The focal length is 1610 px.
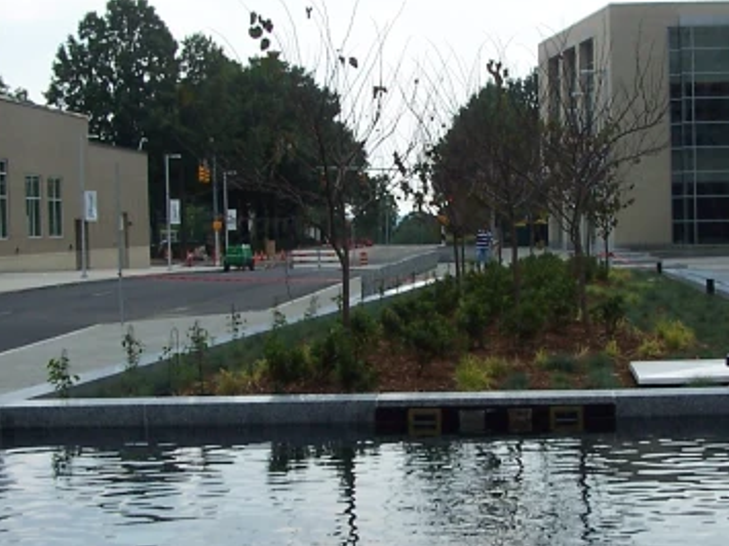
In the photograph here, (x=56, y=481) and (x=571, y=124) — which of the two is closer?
(x=56, y=481)

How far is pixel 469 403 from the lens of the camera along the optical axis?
1642 centimetres

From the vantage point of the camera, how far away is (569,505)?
11940mm

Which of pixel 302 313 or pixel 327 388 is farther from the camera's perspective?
pixel 302 313

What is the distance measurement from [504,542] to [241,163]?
1021 inches

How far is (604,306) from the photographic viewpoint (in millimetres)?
24244

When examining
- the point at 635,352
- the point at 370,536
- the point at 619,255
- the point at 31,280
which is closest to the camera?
the point at 370,536

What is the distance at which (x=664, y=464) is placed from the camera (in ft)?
45.1

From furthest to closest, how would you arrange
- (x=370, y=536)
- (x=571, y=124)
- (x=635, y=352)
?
1. (x=571, y=124)
2. (x=635, y=352)
3. (x=370, y=536)

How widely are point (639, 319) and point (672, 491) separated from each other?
15550 mm

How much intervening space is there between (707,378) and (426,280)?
100 ft

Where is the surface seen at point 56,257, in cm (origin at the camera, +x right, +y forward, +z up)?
(-1461, 7742, 72)

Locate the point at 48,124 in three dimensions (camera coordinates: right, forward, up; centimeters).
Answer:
(-1559, 8072, 734)

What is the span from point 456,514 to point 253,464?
122 inches

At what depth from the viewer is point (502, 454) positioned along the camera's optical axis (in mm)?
14719

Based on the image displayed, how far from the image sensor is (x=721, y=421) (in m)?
16.3

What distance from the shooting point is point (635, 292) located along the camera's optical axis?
36.8 m

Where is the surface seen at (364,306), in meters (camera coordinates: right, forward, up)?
(0.00, 33.48, -0.71)

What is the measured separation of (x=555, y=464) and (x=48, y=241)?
6806cm

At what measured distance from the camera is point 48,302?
46.3 metres

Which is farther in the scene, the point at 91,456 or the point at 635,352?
the point at 635,352

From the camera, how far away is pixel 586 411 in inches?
641

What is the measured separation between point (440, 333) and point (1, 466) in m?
7.00
